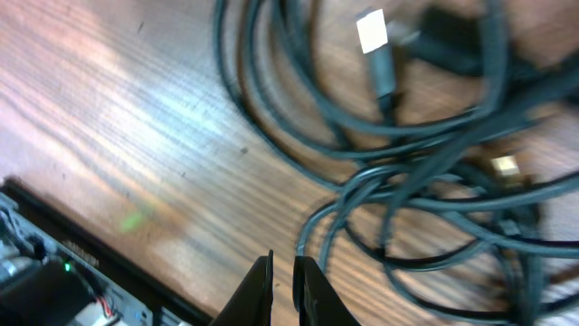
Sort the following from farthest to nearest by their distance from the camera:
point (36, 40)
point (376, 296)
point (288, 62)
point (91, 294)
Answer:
point (91, 294), point (36, 40), point (376, 296), point (288, 62)

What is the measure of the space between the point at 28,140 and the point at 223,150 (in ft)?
0.773

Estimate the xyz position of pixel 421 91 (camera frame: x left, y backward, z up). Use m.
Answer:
(-0.056, -0.122, 0.029)

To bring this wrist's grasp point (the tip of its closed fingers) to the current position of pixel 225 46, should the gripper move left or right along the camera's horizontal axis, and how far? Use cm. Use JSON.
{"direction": "left", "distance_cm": 3.1}

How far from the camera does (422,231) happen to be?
0.150m

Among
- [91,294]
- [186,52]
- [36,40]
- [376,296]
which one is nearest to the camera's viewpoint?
[186,52]

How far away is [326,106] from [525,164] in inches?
3.36

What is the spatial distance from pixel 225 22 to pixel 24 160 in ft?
0.992

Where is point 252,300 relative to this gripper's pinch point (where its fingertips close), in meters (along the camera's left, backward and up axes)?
(0.007, 0.030, 0.004)

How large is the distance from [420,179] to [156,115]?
16.2cm

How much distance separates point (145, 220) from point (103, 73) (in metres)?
0.127

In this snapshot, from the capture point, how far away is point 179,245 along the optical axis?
25.3cm

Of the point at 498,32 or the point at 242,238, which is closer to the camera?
the point at 498,32

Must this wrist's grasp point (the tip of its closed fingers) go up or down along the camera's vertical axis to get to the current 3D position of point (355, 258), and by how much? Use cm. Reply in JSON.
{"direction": "down", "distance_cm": 2.3}

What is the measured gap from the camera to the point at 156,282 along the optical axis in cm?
30.1

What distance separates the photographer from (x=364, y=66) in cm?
12.7

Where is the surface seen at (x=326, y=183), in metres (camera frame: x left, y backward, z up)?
(-0.021, -0.160, -0.011)

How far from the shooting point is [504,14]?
10.0 centimetres

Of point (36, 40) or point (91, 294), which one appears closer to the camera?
point (36, 40)

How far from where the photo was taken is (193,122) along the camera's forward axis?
0.598ft

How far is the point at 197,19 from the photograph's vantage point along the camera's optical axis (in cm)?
14.9

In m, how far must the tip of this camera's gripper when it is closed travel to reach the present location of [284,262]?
0.116

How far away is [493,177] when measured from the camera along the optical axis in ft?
0.404

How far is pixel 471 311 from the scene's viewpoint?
6.23 inches

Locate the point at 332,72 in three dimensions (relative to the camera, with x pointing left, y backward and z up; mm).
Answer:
(-21, -133, 41)

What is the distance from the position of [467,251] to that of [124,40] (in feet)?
0.726

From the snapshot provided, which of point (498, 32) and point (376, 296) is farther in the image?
point (376, 296)
